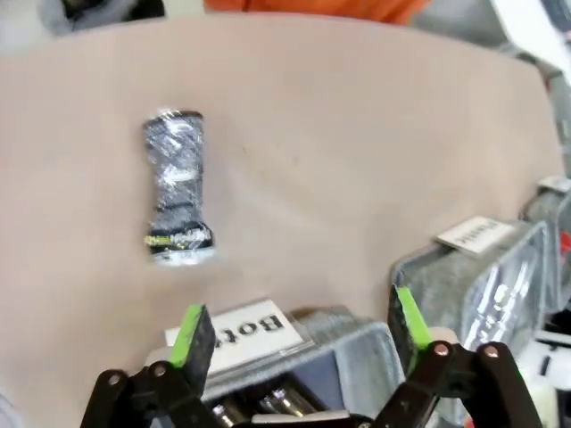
depth at the spot at (513, 359) (centimeters):
7.8
lens-to-dark can at pixel (178, 190) distance (centimeters):
25.6
nearer item, the spot at (533, 36) vs the spot at (31, 168):
spot at (31, 168)
